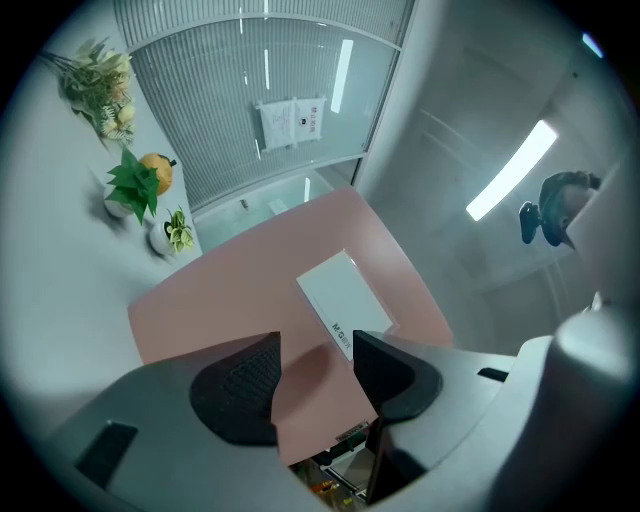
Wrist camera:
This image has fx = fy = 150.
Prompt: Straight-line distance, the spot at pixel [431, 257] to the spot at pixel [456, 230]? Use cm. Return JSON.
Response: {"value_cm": 69.3}

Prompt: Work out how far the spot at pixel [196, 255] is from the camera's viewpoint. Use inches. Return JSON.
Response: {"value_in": 14.6}

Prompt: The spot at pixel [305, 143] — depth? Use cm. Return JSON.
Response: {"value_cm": 103.9}

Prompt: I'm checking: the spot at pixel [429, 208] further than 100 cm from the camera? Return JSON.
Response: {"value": true}

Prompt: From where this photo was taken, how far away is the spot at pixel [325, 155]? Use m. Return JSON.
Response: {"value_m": 1.244}

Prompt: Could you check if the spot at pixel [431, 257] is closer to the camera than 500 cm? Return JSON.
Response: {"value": true}

